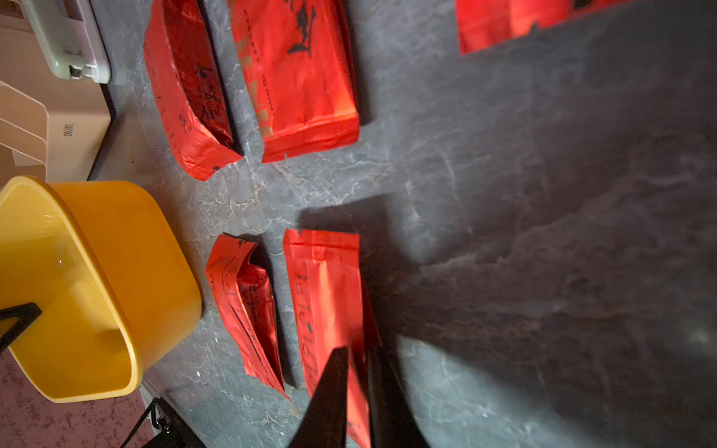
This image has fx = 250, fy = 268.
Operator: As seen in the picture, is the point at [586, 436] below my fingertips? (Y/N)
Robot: Y
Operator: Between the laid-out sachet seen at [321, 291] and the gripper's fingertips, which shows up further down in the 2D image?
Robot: the gripper's fingertips
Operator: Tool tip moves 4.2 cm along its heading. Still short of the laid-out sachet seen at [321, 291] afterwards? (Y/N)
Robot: N
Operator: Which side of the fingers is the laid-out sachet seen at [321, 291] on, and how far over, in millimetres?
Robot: 15 mm left
